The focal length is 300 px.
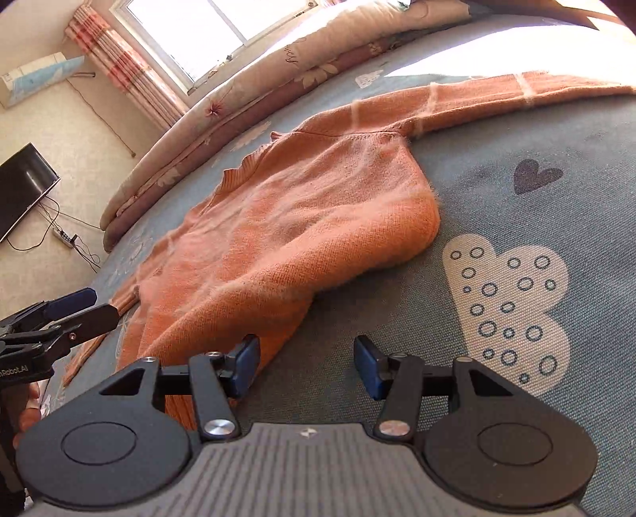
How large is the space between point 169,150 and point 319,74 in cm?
66.1

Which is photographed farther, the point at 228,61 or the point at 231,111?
the point at 228,61

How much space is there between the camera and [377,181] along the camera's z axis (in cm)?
24.0

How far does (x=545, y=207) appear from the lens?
137 millimetres

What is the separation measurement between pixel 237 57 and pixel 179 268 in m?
2.47

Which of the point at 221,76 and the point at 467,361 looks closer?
the point at 467,361

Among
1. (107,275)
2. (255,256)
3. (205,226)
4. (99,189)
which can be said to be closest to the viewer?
(255,256)

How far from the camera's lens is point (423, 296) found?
164 millimetres

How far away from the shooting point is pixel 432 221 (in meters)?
0.18

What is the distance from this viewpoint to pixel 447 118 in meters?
0.23

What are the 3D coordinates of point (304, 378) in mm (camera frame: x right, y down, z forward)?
(-2, 64, 173)

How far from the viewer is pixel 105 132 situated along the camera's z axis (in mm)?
2033

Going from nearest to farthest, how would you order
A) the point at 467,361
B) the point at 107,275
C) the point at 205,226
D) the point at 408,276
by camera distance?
the point at 467,361
the point at 408,276
the point at 205,226
the point at 107,275

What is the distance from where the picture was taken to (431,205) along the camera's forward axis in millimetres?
184

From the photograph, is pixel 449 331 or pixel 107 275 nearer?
pixel 449 331

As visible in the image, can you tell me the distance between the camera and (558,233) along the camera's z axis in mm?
124

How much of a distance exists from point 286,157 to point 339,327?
308mm

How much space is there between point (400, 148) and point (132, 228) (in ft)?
4.15

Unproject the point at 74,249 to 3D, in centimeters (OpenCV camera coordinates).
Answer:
(-164.7, -17.2, 159.8)

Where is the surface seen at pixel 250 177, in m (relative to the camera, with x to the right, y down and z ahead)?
(-0.097, -0.159, 0.470)

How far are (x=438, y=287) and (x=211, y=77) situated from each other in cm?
276.8

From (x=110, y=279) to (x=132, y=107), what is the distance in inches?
93.56

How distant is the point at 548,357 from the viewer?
99mm
